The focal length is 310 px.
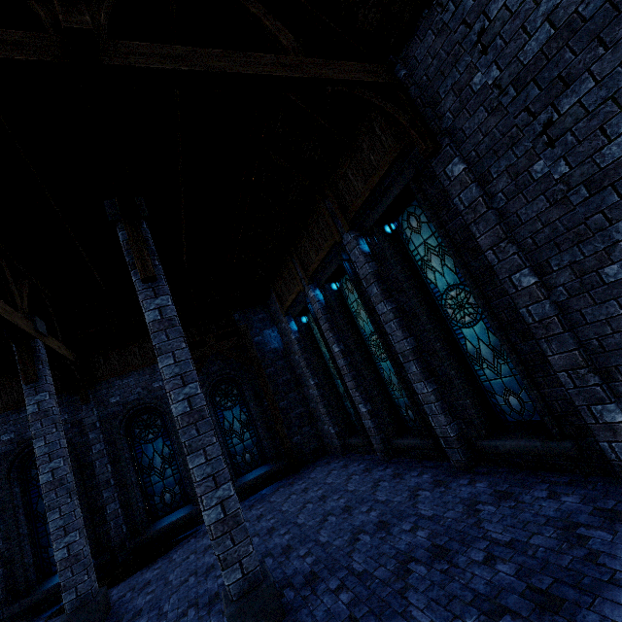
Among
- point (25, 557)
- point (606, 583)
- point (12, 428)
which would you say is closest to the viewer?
point (606, 583)

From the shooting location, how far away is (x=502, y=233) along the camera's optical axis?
441 centimetres

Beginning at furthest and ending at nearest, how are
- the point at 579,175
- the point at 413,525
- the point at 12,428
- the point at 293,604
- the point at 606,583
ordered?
the point at 12,428 > the point at 413,525 > the point at 293,604 > the point at 579,175 > the point at 606,583

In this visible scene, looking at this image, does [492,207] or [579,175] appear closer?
[579,175]

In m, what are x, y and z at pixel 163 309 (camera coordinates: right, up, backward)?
(-2.55, 0.03, -5.39)

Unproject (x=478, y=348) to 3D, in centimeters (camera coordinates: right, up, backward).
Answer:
(316, -70, -586)

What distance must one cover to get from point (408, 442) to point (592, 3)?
316 inches

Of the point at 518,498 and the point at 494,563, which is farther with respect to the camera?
the point at 518,498

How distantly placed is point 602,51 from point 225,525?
7.28 meters

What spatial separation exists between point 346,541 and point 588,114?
23.3 ft

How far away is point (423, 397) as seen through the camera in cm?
682

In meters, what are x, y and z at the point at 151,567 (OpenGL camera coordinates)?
(-4.49, -7.19, -8.73)

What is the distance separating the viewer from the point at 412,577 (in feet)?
13.4

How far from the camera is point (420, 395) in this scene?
6.87 m

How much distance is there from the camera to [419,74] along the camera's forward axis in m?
4.92

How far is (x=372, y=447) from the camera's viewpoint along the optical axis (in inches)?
391

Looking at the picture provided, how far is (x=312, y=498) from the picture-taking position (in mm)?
8586

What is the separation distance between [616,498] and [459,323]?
3.18 m

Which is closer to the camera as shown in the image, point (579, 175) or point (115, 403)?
point (579, 175)

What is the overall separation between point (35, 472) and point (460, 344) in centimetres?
1337

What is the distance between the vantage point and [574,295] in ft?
12.9

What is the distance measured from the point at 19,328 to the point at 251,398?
7601 mm

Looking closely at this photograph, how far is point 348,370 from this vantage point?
9.45 metres
